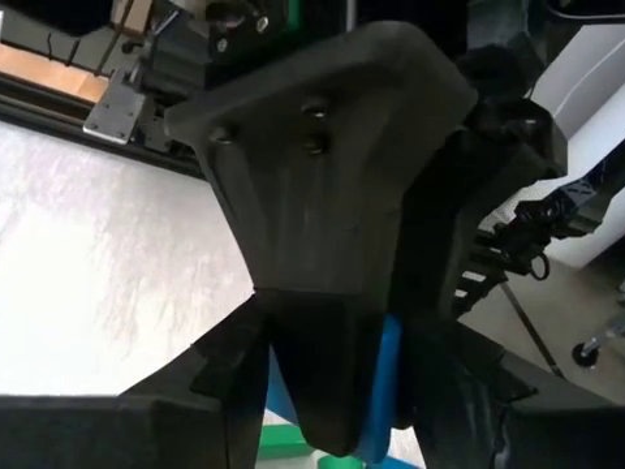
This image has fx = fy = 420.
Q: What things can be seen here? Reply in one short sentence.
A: There are black gripper parts, a pale table with a dark metal edge, blue and green objects, and a caster wheel on the floor.
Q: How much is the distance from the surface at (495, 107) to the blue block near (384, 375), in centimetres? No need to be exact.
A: 9
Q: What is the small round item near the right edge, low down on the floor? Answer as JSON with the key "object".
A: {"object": "caster wheel"}
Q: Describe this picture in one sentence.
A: A close view from a gripper shows its black jaws over a pale tabletop, with blue and green items below and a floor off to the right.
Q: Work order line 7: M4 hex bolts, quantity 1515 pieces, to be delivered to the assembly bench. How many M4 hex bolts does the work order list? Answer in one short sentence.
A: The work order lists 1515 pieces.
